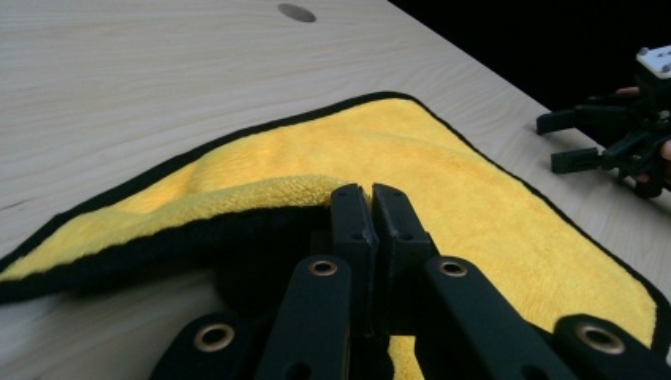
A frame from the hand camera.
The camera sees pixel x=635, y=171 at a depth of 318 mm.
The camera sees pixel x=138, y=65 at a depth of 258 mm.
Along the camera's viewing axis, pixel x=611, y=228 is 326 mm out.
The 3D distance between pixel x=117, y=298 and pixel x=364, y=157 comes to 183 mm.
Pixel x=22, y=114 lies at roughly 195 mm from the camera.
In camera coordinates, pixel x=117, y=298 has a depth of 148 mm.
